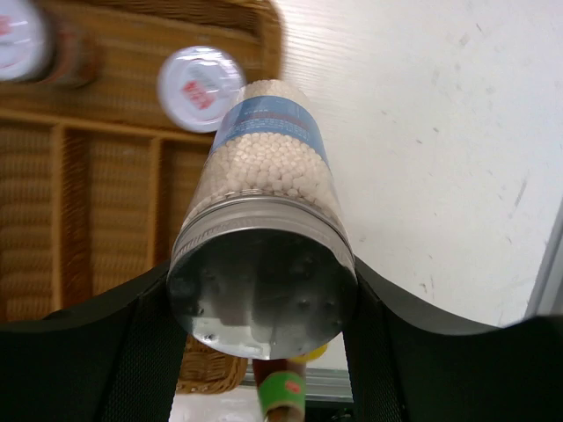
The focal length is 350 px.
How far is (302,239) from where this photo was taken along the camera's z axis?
9.4 centimetres

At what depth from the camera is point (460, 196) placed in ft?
1.30

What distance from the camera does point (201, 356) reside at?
1.336 ft

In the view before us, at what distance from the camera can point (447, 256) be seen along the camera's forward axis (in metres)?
0.42

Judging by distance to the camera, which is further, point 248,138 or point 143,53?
point 143,53

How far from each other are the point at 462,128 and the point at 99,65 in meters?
0.38

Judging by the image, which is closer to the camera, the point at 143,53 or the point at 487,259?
the point at 143,53

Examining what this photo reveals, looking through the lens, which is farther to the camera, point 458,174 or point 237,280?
point 458,174

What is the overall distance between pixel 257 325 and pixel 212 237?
1.35 inches

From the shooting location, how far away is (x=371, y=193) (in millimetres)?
390

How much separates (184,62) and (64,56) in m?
0.11

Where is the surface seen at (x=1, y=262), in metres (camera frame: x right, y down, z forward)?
(-0.306, 0.051, 0.372)

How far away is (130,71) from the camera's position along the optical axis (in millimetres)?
336

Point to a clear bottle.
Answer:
(269, 149)

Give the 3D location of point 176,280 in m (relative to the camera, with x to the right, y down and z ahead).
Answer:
(-0.030, 0.018, 0.099)

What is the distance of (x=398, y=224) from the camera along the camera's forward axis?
40.2cm

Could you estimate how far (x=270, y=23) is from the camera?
0.28 meters

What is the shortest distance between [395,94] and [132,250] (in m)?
0.33
